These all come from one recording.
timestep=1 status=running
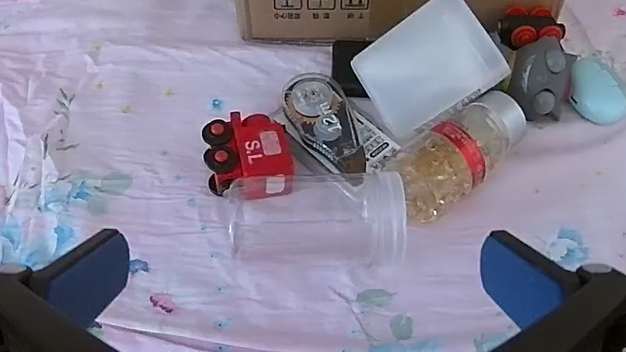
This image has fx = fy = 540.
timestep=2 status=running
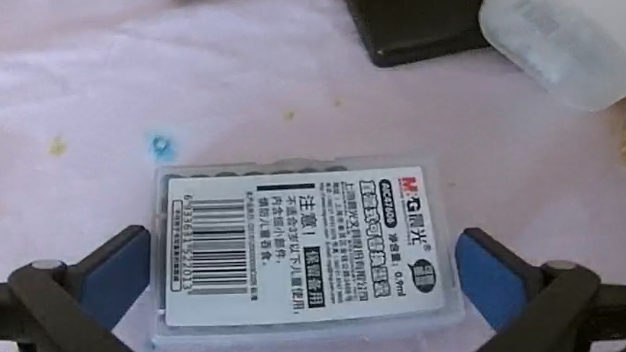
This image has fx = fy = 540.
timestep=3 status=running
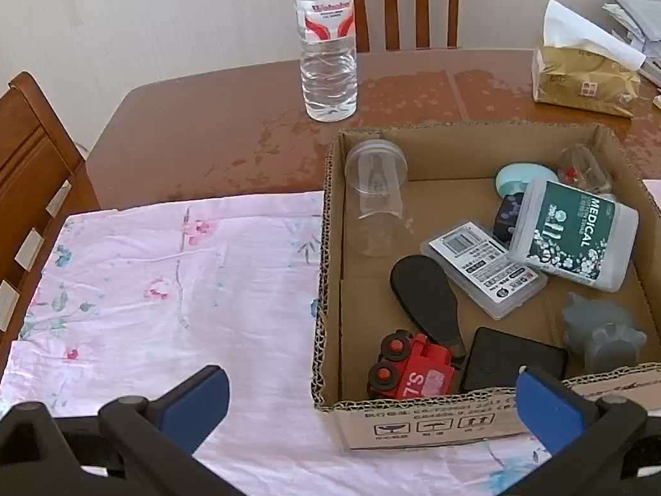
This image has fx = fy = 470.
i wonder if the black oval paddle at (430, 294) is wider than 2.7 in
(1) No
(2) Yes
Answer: (1) No
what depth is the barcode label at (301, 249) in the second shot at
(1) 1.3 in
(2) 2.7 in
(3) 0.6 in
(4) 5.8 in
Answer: (4) 5.8 in
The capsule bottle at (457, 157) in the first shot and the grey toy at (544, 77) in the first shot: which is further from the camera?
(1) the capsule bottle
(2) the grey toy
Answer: (2) the grey toy
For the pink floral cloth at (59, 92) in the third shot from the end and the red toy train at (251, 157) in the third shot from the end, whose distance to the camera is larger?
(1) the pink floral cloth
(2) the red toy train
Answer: (1) the pink floral cloth
